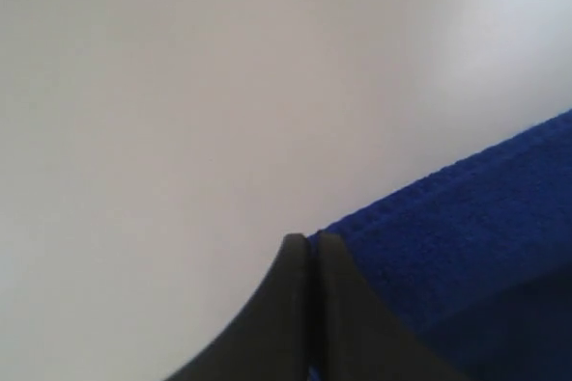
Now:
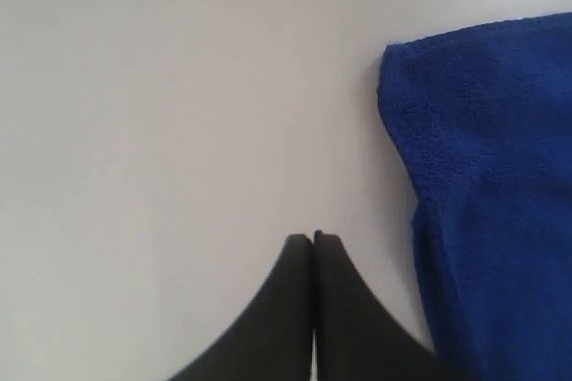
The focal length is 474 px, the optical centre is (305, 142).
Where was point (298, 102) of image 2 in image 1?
[190, 247]
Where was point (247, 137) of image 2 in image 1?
[141, 296]
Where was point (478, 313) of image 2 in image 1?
out of view
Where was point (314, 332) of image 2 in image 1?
on the gripper
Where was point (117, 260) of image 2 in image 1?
out of view
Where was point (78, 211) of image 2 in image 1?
out of view
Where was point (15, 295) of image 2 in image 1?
out of view
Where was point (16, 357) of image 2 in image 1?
out of view
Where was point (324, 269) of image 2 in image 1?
on the gripper
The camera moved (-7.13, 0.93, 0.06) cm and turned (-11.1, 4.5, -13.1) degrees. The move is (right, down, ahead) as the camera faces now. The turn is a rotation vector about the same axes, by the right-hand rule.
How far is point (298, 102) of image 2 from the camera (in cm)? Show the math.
Match in image 1: (190, 247)
Lens distortion: small
Without the rotation = (190, 247) rotated by (11.1, -4.5, 13.1) degrees = (142, 123)
Disparity in x = 142 - 298 = -156 px
Pixels from centre = 142 - 305 = -163 px
Depth = (focal length × move right - pixels from centre × move ahead) / disparity = (474 × (-7.13) - (-163) × 0.06) / (-156) = (-3379.62 - (-9.78)) / (-156) = -3369.84 / (-156) = 21.6 cm
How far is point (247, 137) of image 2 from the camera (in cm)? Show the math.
Match in image 1: (141, 296)
Lens distortion: small
Without the rotation = (141, 296) rotated by (11.1, -4.5, 13.1) degrees = (84, 159)
Disparity in x = 84 - 247 = -163 px
Pixels from centre = 84 - 305 = -221 px
Depth = (focal length × move right - pixels from centre × move ahead) / disparity = (474 × (-7.13) - (-221) × 0.06) / (-163) = (-3379.62 - (-13.26)) / (-163) = -3366.36 / (-163) = 20.7 cm
